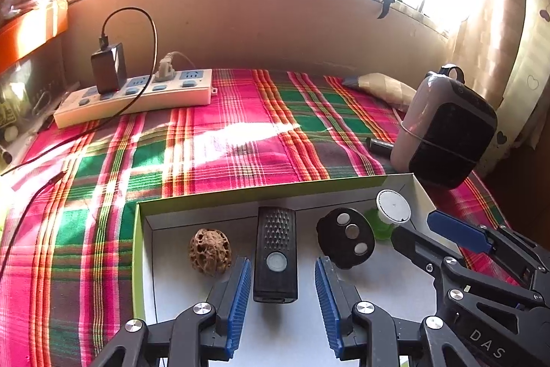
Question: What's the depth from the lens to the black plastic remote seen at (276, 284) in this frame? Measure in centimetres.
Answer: roughly 13.4cm

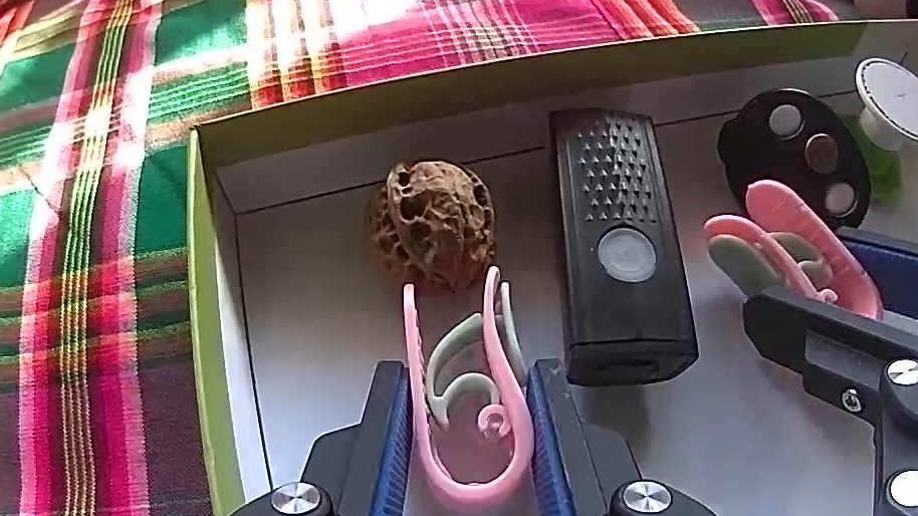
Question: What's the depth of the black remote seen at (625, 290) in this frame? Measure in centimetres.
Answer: roughly 12.4cm

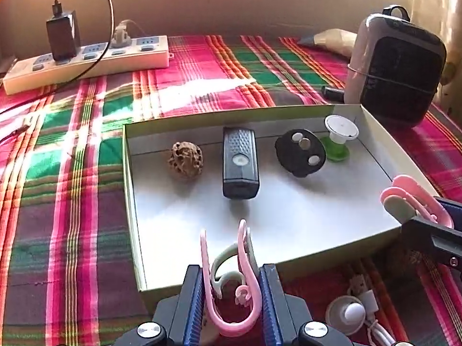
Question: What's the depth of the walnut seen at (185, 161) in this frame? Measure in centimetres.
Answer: roughly 21.9cm

